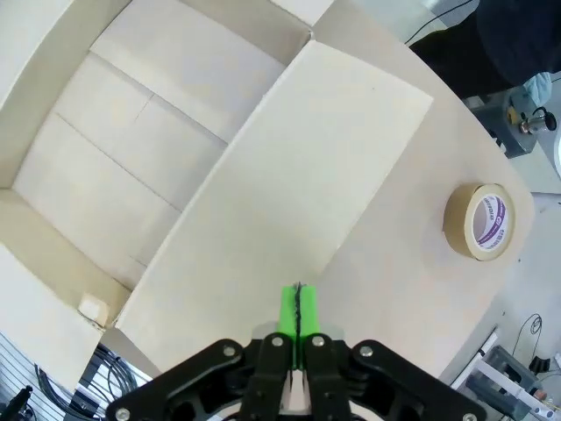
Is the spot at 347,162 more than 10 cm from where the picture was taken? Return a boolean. True
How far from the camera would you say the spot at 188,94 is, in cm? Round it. 35 cm.
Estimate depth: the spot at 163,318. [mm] 267 mm.
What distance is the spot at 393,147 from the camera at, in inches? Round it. 9 in.
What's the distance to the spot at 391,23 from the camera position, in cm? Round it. 124 cm.
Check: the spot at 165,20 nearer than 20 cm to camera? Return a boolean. False
